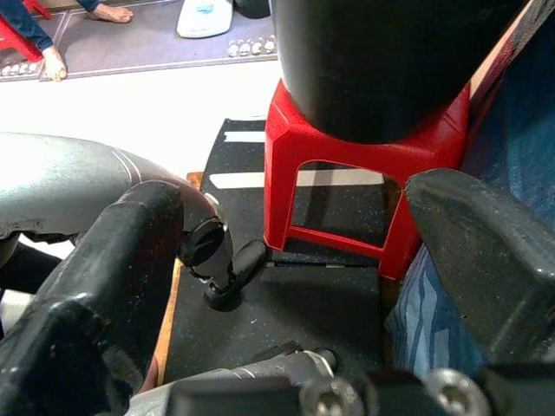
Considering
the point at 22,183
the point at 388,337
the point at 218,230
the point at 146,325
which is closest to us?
the point at 146,325

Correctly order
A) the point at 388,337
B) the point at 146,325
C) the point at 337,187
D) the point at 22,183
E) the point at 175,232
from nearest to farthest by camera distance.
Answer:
1. the point at 146,325
2. the point at 175,232
3. the point at 22,183
4. the point at 388,337
5. the point at 337,187

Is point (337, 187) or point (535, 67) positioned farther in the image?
point (337, 187)

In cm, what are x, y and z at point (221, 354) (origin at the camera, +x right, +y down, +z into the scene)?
(-12.4, 33.8, 77.7)

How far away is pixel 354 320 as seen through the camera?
76.7 cm

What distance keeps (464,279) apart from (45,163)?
304mm

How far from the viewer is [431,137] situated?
46.4cm

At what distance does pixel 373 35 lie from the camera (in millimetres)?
286

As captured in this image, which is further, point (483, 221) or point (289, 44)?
point (289, 44)

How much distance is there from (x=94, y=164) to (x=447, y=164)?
42.1cm

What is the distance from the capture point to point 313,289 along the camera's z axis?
810 mm

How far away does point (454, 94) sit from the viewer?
397 millimetres

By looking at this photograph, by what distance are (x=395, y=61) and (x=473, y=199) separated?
0.272 m

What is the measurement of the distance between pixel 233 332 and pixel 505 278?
2.609 feet

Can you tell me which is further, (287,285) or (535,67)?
(287,285)

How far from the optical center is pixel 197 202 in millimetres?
480

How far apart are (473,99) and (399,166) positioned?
15.8 centimetres

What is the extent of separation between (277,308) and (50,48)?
1.637 metres

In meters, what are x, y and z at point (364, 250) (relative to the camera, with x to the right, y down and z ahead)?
(0.187, 0.100, 0.745)

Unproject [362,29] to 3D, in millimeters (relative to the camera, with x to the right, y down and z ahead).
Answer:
(70, -143, 285)

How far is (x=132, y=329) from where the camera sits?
0.210ft

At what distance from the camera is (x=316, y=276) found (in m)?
0.821

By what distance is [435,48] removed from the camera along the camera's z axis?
0.298 metres
